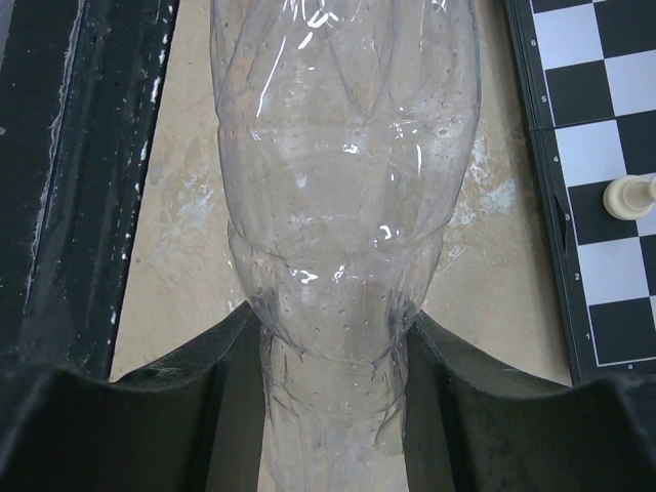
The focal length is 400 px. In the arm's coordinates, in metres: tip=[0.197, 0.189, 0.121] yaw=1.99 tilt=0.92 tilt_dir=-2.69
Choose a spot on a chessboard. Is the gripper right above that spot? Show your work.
Chessboard: at (584, 53)
Spot straight below the gripper: (342, 287)
Error right in the picture ≈ 0.147 m
Error up in the picture ≈ 0.141 m
Picture right, in the arm's axes = (cos(yaw), sin(yaw)) = (cos(1.99), sin(1.99)) = (-0.407, 0.913)
Picture up, in the arm's axes = (-sin(yaw), cos(yaw)) = (-0.913, -0.407)
Move = error right * picture right + error up * picture up = 0.147 * (-0.407, 0.913) + 0.141 * (-0.913, -0.407) = (-0.189, 0.077) m
New position = tip + move = (0.197, 0.189) + (-0.189, 0.077) = (0.008, 0.266) m
Length of the move = sqrt((-0.189)^2 + 0.077^2) = 0.204 m
Lined up (within 0.02 m)? 0.204 >= 0.02, so no
